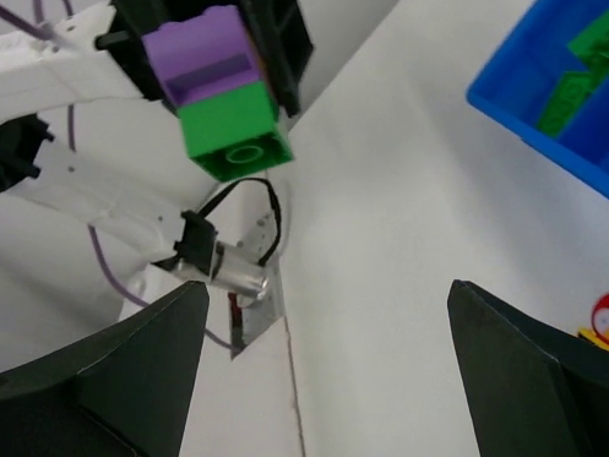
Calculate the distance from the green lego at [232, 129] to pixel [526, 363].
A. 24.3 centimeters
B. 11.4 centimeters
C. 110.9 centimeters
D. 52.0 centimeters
B.

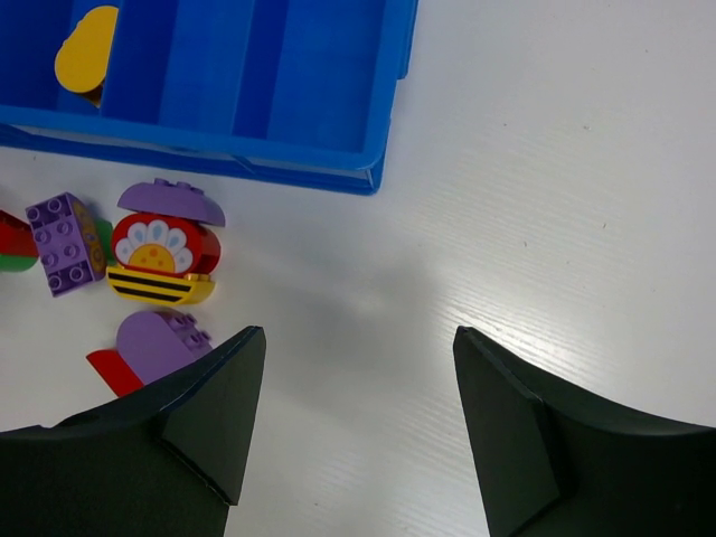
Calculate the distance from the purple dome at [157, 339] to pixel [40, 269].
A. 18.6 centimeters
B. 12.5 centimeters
B.

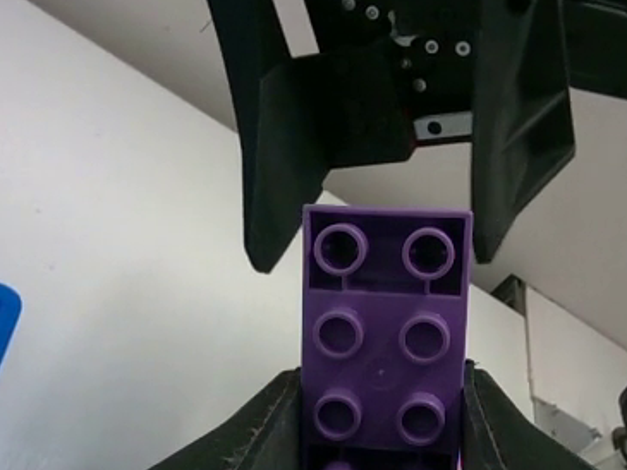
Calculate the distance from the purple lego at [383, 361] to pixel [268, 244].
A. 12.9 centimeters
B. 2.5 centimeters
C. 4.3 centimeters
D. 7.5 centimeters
A.

